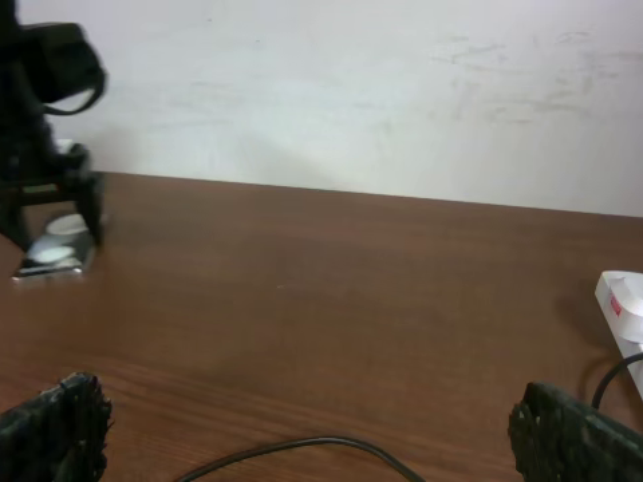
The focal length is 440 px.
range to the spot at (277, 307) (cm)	40.2
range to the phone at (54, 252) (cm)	46.8
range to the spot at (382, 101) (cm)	56.8
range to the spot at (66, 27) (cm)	41.8
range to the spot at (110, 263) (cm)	47.2
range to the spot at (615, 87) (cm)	50.1
